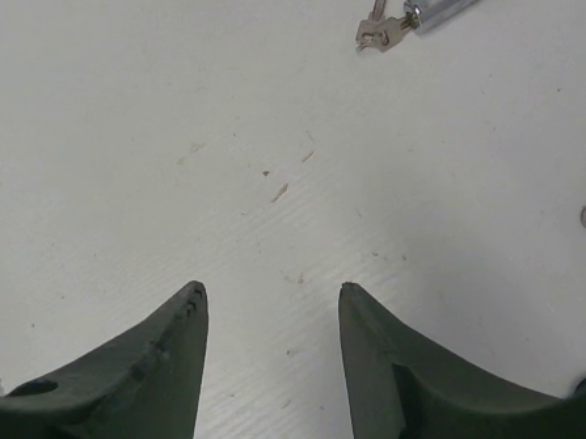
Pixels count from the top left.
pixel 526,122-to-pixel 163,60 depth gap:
6 cm
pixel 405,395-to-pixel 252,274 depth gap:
24 cm
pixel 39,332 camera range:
34 cm
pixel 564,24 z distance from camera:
31 cm
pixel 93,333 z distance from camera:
33 cm
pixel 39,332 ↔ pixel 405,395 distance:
33 cm
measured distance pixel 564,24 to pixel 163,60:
26 cm
